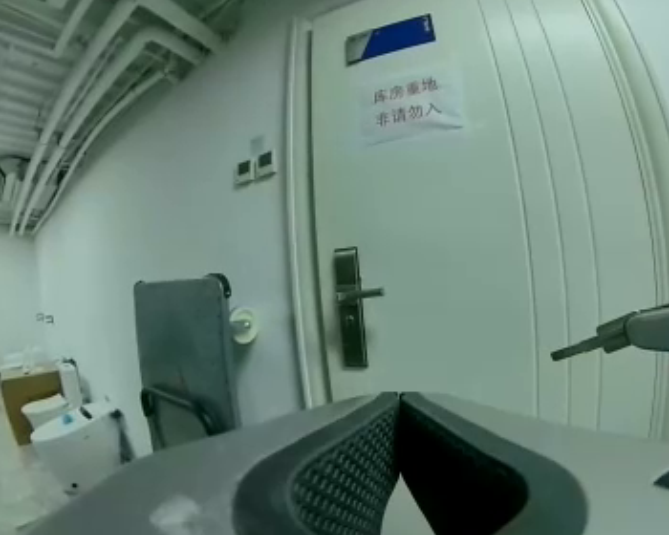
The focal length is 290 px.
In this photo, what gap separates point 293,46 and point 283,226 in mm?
682

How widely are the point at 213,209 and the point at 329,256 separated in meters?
0.622

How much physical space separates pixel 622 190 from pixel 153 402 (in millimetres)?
1696

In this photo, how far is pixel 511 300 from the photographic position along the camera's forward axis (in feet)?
1.927

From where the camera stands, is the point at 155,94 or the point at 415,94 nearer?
the point at 415,94

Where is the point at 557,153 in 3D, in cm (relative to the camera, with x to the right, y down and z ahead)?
(51.5, -27.0, 52.3)

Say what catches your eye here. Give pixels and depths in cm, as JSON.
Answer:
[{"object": "lock plate", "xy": [346, 306], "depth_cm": 78.9}]

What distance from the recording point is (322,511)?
0.065 m

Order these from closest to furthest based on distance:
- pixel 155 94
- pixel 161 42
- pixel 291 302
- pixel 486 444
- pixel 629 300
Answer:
pixel 486 444
pixel 629 300
pixel 291 302
pixel 161 42
pixel 155 94

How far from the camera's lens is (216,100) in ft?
3.910

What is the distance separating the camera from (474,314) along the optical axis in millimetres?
630

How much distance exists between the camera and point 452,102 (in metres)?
0.647

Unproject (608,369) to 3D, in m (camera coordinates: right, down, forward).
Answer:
(0.616, 0.251, 0.465)

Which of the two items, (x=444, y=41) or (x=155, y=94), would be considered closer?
(x=444, y=41)

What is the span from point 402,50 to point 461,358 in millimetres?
886

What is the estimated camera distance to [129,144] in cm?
166.9

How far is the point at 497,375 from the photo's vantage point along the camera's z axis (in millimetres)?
600

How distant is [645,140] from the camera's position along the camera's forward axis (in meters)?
0.396
